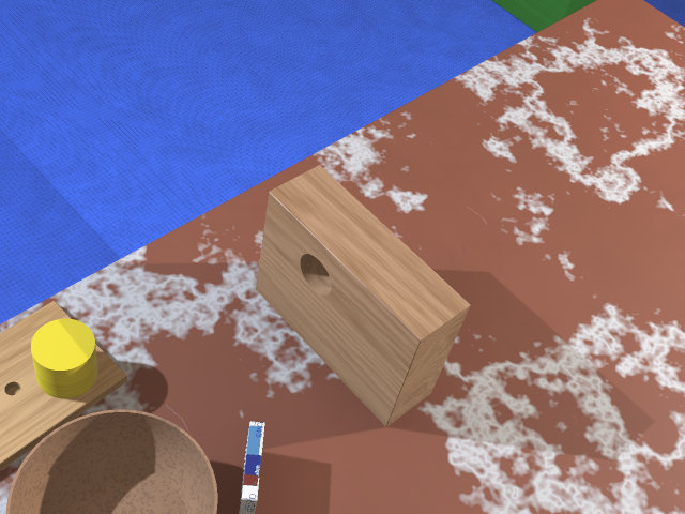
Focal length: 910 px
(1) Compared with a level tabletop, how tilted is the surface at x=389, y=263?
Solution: 0 degrees
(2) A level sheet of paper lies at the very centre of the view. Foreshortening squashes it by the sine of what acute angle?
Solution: 50 degrees
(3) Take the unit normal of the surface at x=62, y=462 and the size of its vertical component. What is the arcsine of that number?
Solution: 22 degrees
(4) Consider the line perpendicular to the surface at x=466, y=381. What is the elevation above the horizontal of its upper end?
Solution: 90 degrees
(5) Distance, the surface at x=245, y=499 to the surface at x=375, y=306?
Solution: 15 cm
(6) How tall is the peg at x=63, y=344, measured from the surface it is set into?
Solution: 4 cm
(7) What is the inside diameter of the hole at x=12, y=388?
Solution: 1 cm
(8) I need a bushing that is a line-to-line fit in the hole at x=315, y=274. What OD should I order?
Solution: 3 cm
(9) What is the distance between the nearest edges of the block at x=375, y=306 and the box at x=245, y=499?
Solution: 9 cm
